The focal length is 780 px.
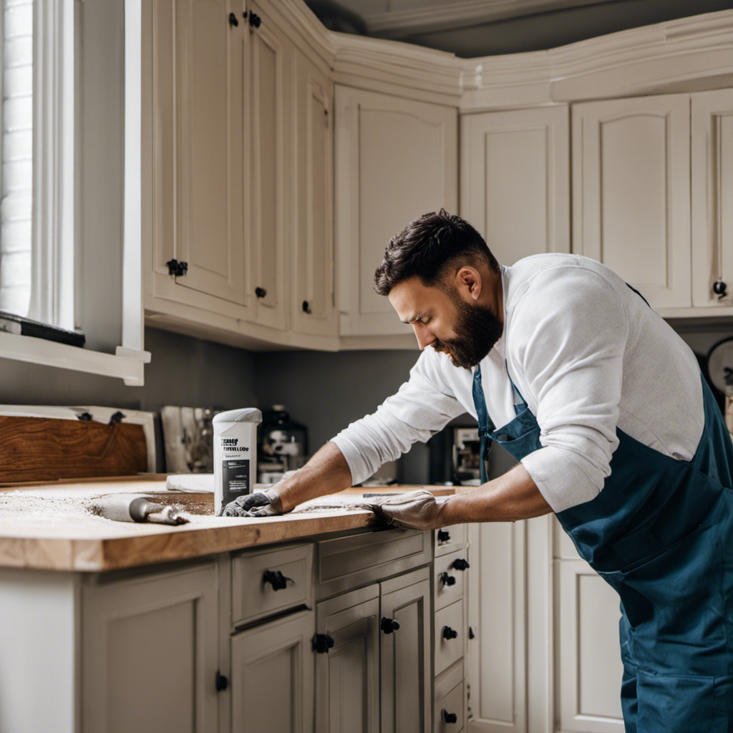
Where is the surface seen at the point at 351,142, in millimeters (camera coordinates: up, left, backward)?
(845, 55, -2934)

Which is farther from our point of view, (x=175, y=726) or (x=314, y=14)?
(x=314, y=14)

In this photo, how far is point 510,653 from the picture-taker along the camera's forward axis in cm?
262

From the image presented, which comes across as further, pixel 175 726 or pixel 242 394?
pixel 242 394

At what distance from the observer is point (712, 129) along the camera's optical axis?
2.80 m

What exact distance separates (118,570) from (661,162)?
257 cm

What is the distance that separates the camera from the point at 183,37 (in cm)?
200

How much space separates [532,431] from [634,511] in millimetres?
248

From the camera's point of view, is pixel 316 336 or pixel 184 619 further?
pixel 316 336

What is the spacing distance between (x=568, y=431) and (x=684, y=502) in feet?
0.97

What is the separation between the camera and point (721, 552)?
130 cm

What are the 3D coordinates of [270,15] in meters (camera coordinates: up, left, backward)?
(1.12, 0.31, -2.49)

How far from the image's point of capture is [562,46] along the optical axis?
3.03 meters

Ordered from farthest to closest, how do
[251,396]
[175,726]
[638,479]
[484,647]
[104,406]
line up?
[251,396] > [484,647] > [104,406] > [638,479] > [175,726]

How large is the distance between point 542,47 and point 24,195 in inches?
90.1

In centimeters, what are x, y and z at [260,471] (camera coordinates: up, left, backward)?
(-37, 37, -277)

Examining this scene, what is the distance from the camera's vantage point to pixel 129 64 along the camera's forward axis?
1.85m

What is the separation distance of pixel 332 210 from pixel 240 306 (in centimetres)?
80

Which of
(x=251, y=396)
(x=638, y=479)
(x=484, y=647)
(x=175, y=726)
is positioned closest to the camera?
(x=175, y=726)

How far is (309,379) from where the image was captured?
128 inches

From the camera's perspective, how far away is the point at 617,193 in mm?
2871

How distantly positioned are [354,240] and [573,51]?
3.47 ft

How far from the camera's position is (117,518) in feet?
3.61
